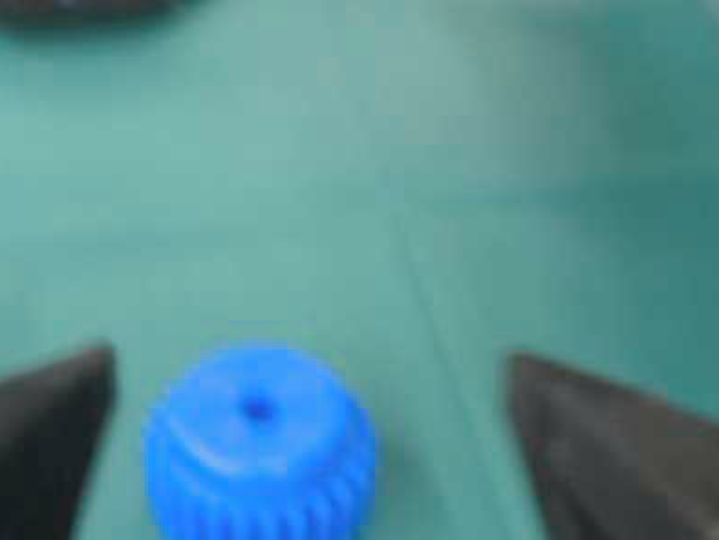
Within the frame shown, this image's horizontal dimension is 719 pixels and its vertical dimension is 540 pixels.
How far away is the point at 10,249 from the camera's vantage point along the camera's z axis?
52.7 cm

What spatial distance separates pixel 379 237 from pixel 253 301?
72mm

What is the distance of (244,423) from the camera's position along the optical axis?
389mm

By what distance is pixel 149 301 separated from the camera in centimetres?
50.4

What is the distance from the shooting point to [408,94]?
0.643 metres

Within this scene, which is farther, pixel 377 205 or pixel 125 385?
pixel 377 205

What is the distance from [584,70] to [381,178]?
0.514ft

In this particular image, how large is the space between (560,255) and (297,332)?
129 mm

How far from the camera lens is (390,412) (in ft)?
1.496

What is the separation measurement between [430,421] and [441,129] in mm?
210

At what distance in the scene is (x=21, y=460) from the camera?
118mm

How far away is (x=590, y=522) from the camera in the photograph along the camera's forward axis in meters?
0.130

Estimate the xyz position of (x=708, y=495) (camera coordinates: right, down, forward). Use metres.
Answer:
(0.030, 0.019, 0.102)

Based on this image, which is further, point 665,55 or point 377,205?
point 665,55

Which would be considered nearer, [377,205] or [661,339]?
[661,339]

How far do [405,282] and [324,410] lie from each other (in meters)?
0.135

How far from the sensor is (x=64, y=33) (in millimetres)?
678

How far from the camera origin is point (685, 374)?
0.479 meters

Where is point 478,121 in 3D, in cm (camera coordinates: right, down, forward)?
(6.1, -7.7, 62.5)

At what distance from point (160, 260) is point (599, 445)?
0.422 meters

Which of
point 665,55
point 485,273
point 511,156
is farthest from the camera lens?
point 665,55

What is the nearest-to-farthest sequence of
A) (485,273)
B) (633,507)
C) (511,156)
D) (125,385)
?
(633,507) → (125,385) → (485,273) → (511,156)

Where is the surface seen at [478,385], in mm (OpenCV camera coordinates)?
(47, 46, 470)
